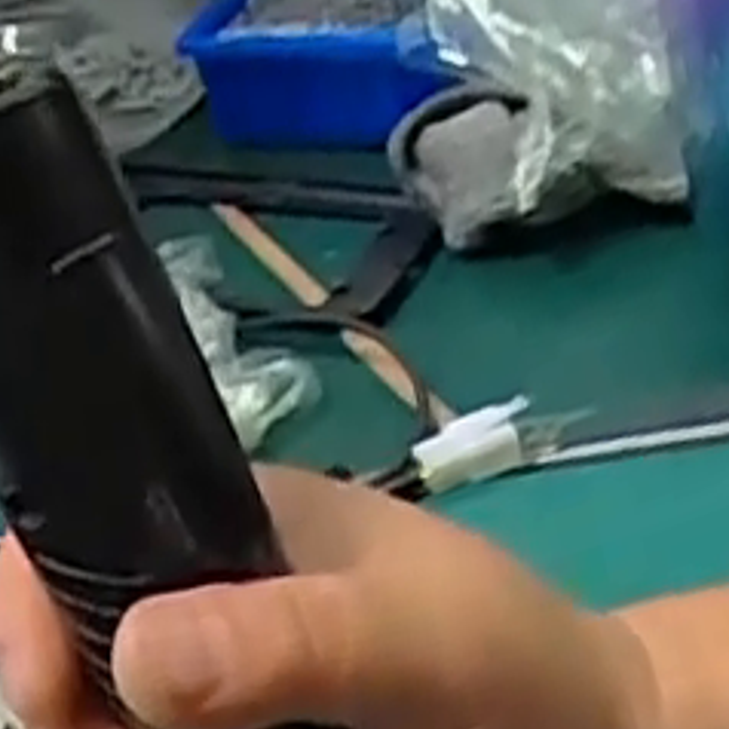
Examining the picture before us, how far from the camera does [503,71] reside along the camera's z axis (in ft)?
2.044

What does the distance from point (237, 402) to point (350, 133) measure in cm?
18.4

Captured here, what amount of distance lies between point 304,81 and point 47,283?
0.455 m

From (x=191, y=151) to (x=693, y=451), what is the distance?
28.1cm

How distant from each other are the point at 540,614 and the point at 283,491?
5.1cm

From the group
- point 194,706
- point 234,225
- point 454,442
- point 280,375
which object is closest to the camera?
point 194,706

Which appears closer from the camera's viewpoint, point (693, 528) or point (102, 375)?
point (102, 375)

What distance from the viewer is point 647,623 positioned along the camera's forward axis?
332 mm

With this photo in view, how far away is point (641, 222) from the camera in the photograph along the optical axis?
620 millimetres

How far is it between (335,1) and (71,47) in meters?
0.155

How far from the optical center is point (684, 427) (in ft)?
1.734

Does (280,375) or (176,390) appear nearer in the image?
(176,390)

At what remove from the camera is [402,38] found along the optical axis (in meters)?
0.635

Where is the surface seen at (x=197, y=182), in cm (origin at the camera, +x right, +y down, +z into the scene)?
(-6.7, -7.4, 70.9)

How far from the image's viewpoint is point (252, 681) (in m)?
0.259

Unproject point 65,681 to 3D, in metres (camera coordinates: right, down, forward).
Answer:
(-0.049, 0.052, 0.286)

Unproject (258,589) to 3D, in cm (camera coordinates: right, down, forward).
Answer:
(-1.6, 3.5, 26.7)

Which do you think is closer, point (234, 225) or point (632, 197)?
point (632, 197)

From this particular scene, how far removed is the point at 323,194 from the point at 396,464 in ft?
0.584

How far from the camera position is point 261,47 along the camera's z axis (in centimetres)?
70.3

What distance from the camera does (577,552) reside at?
1.722 ft

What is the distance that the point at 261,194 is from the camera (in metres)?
0.688

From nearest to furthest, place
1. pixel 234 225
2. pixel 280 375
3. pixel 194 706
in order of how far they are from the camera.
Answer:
1. pixel 194 706
2. pixel 280 375
3. pixel 234 225
